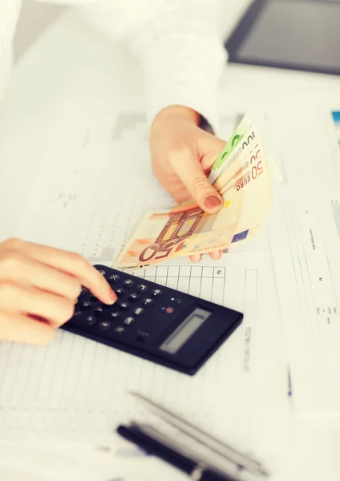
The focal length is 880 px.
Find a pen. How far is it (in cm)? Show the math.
Location: (205, 438)
Opposite edges: (131, 394), (266, 475)
Size in the image = sqrt((266 - 131)^2 + (475 - 394)^2) = 157 px
Actual size ≈ 9.4 cm
Distance = focal length * actual size / size in the image = 880 * 9.4 / 157 = 52.7 cm
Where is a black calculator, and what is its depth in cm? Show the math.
Location: (153, 321)
Opposite edges: (76, 305), (228, 336)
Size in the image = sqrt((228 - 76)^2 + (336 - 305)^2) = 155 px
Actual size ≈ 10.4 cm
Distance = focal length * actual size / size in the image = 880 * 10.4 / 155 = 59.0 cm
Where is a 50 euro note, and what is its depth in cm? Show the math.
Location: (204, 226)
Opposite edges: (117, 266), (269, 171)
Size in the image = sqrt((269 - 117)^2 + (266 - 171)^2) = 179 px
Actual size ≈ 13.2 cm
Distance = focal length * actual size / size in the image = 880 * 13.2 / 179 = 64.9 cm
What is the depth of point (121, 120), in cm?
82.3
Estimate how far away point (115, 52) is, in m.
0.927
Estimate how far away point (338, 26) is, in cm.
91.6
